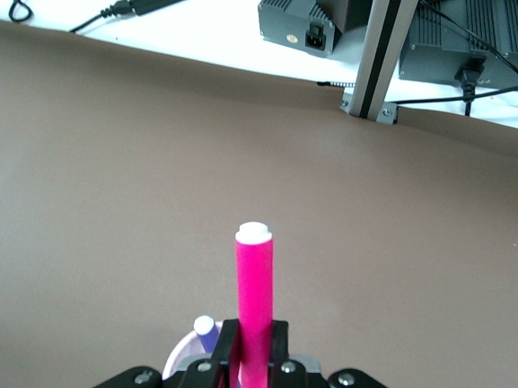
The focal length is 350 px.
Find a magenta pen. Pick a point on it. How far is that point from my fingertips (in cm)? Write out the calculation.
Where the fingertips would meet: pixel (257, 343), depth ≈ 16.4 cm
Magenta pen: pixel (256, 306), depth ≈ 13.9 cm
Forward = object depth - fingertip depth = 13.9 - 16.4 = -2.5 cm
Right of the fingertips ≈ 0.1 cm
Down from the fingertips ≈ -2.4 cm
Total distance = √(forward² + right² + down²) = √((-2.5)² + 0.1² + (-2.4)²) = 3.5 cm
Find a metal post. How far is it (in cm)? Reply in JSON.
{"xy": [377, 58], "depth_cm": 37.6}
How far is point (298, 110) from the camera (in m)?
0.48
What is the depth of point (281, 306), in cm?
37.4
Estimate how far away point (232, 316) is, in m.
0.37
